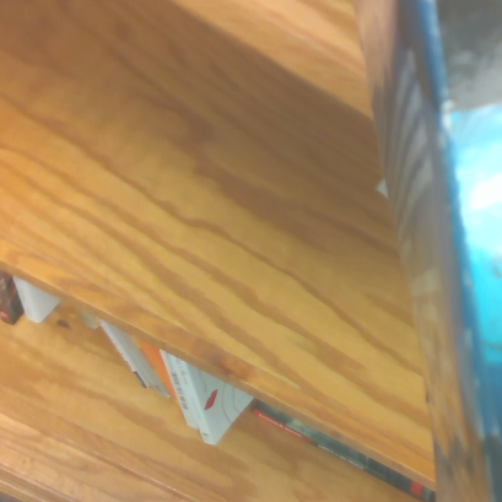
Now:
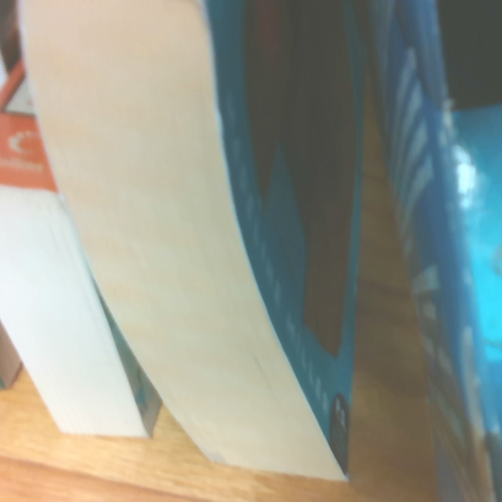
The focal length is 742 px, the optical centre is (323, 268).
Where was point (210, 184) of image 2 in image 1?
out of view
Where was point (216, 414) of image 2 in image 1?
out of view
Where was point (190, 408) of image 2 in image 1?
out of view
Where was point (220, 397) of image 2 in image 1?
out of view
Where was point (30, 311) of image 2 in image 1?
out of view
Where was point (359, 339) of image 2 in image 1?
out of view
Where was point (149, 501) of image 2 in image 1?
out of view
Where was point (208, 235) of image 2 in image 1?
out of view
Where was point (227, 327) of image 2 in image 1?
out of view
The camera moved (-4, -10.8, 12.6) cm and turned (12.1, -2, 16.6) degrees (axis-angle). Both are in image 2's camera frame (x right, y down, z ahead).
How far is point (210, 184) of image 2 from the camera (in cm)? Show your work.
Match in image 1: out of view, so can't triangulate
Depth by eye ≈ 12.7 cm
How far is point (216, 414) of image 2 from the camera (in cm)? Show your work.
Match in image 1: out of view, so can't triangulate
Depth by eye ≈ 17.3 cm
